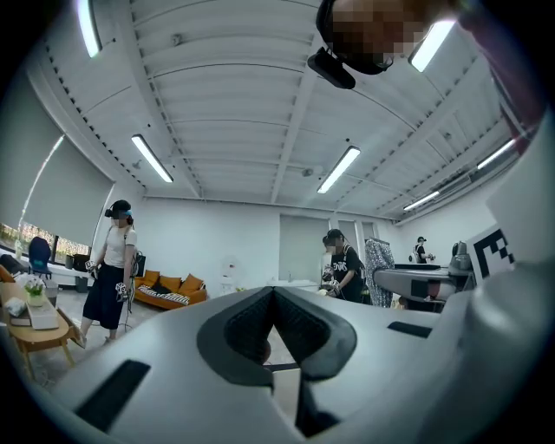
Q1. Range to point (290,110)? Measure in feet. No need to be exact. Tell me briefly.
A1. Roughly 4 feet.

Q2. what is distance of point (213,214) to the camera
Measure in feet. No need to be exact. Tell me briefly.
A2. Somewhere near 10 feet.

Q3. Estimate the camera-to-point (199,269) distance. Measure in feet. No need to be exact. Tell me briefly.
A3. The depth is 9 feet.

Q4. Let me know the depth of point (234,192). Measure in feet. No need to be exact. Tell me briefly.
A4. 10 feet or so.

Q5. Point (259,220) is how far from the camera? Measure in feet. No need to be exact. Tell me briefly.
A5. Maybe 11 feet.

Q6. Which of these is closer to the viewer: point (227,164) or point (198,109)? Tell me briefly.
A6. Point (198,109), by the look of it.

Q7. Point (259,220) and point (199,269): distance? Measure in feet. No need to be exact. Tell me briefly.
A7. About 6 feet, straight-line.

